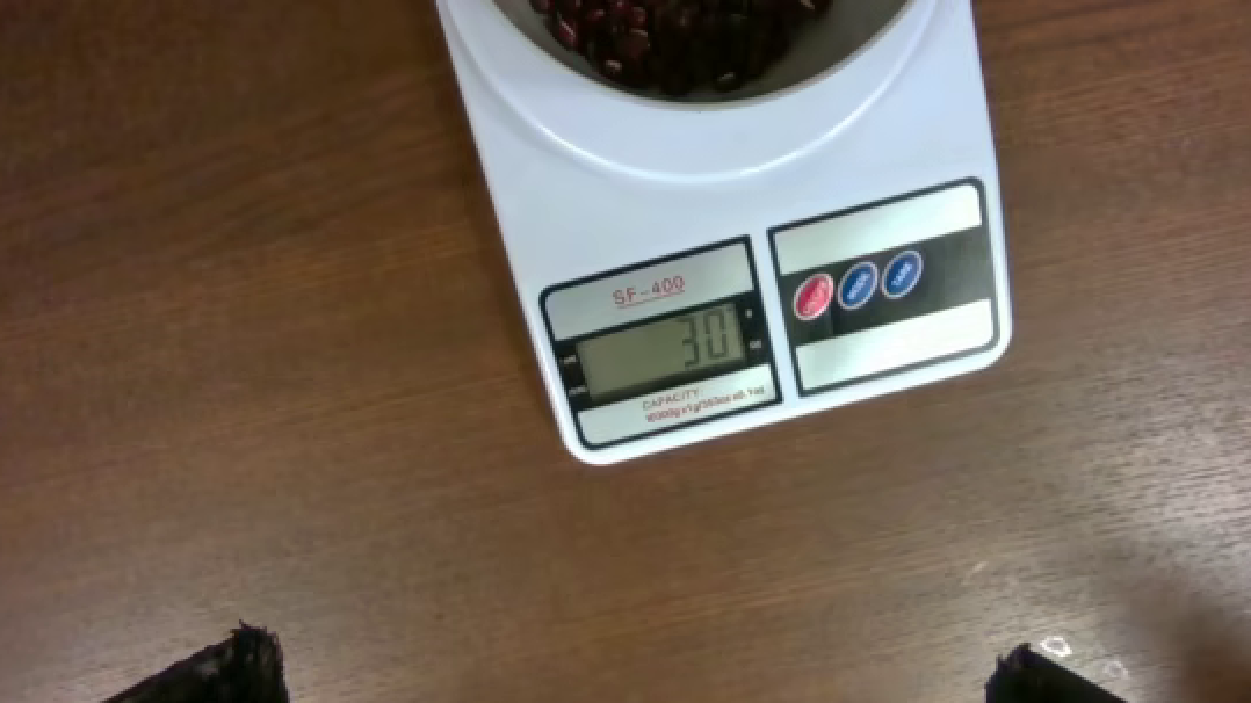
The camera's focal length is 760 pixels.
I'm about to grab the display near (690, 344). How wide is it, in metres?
Probably around 0.019 m.
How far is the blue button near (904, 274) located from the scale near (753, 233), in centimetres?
Close to 5.1 cm.
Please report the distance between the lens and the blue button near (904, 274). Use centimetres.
Somewhere near 23.9 cm.
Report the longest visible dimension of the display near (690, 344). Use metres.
Roughly 0.051 m at its longest.
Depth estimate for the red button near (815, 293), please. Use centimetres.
About 24.0 cm from the camera.
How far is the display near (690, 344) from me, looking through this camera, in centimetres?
24.3 cm or so.
